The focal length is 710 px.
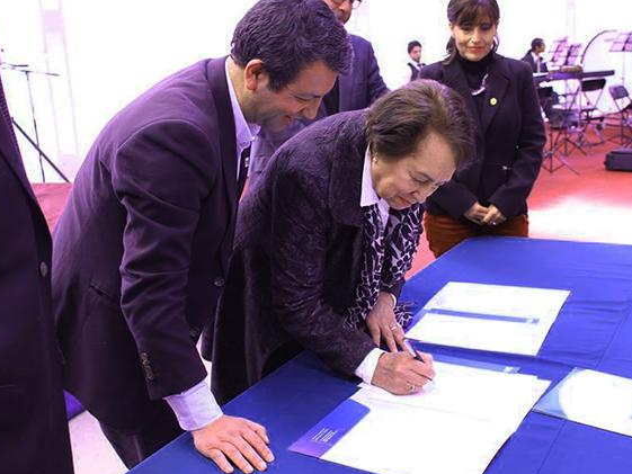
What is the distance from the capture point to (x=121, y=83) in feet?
18.6

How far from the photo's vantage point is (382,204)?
144cm

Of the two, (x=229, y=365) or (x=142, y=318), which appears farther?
(x=229, y=365)

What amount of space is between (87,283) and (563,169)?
6668mm

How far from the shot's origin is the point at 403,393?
1.25 m

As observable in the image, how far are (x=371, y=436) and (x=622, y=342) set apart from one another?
0.62 meters

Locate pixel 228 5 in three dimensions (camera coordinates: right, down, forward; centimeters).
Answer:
(-75, -199, 606)

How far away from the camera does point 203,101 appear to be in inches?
45.2

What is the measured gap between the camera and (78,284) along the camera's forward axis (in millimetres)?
1267

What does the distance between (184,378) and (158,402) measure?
32cm

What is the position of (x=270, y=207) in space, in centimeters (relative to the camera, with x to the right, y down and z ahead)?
(-9, -6, 146)

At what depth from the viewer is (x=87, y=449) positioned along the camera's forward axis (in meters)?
2.38

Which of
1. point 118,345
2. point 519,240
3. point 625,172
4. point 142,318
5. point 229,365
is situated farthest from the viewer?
point 625,172

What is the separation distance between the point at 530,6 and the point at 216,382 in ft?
37.1

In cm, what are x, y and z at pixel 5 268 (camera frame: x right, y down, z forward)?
(-32, 3, 72)

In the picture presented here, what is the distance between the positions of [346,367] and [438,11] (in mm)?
9797

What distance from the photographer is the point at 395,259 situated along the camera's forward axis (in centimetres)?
157

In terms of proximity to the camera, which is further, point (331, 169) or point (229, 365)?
point (229, 365)

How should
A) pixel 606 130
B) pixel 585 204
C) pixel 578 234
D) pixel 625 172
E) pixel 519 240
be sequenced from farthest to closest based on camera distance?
1. pixel 606 130
2. pixel 625 172
3. pixel 585 204
4. pixel 578 234
5. pixel 519 240

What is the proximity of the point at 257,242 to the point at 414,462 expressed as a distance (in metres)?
0.62

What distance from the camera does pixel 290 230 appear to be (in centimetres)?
135

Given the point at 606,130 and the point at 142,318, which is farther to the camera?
the point at 606,130

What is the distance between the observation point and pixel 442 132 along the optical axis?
1292 mm
